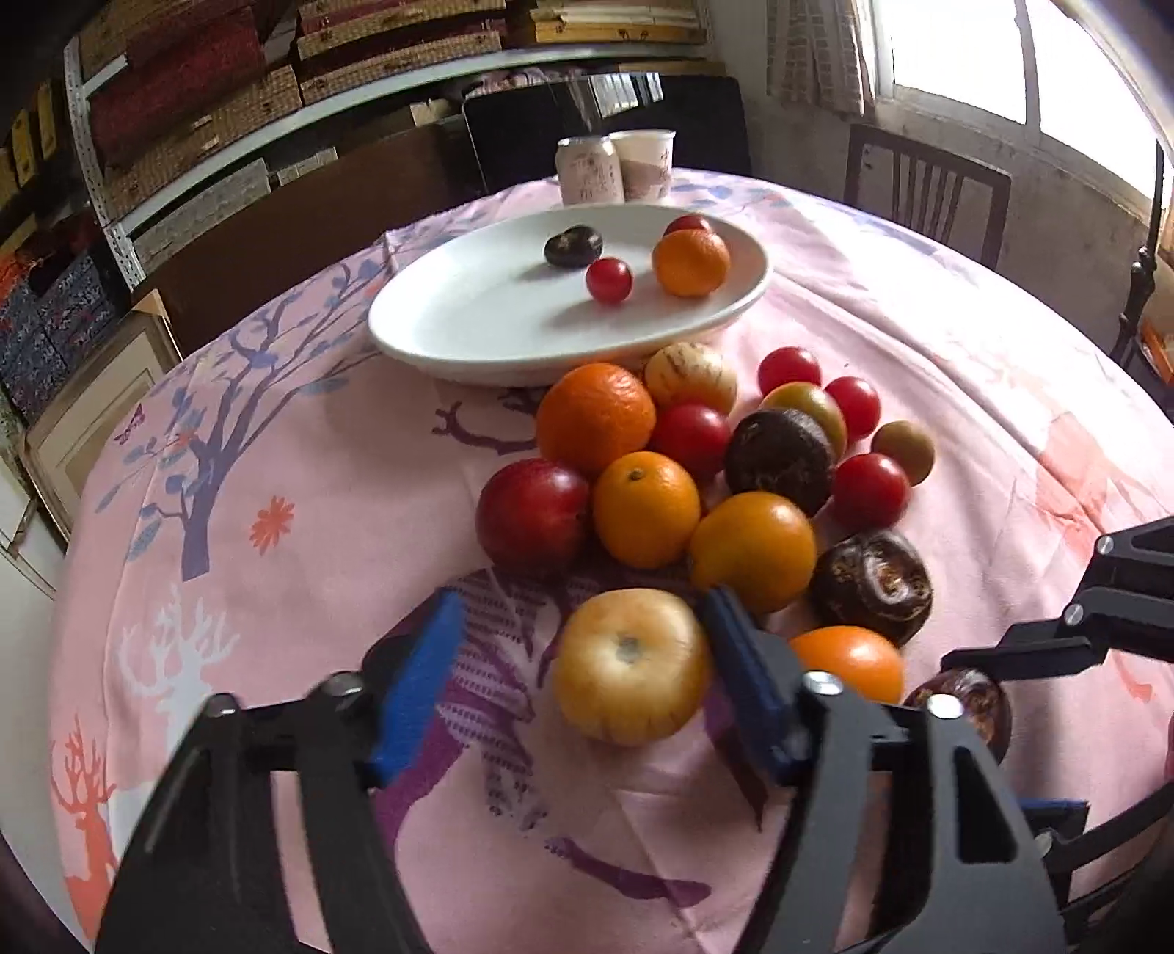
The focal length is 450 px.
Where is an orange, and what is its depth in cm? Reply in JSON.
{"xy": [646, 501], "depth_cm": 13.5}
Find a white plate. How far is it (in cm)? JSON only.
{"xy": [478, 310], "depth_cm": 28.6}
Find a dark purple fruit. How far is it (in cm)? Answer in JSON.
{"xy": [780, 452], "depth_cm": 13.3}
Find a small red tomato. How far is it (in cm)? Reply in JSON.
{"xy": [870, 488], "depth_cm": 13.1}
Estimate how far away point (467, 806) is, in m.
0.105
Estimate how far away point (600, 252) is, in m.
0.310
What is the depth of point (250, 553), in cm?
18.0
